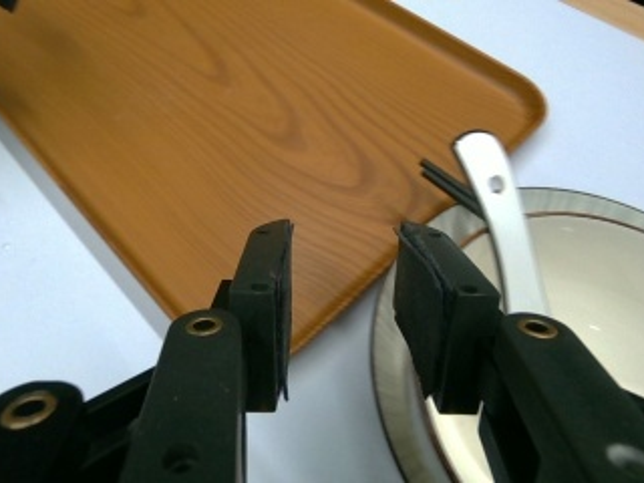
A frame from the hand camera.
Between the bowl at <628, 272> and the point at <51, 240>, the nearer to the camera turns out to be the bowl at <628, 272>.
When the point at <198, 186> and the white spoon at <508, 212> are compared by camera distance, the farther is the point at <198, 186>.
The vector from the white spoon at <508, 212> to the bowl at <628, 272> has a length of 5.4 centimeters.
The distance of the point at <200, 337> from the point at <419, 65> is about 28.8 centimeters.
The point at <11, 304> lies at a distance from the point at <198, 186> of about 10.6 centimeters.
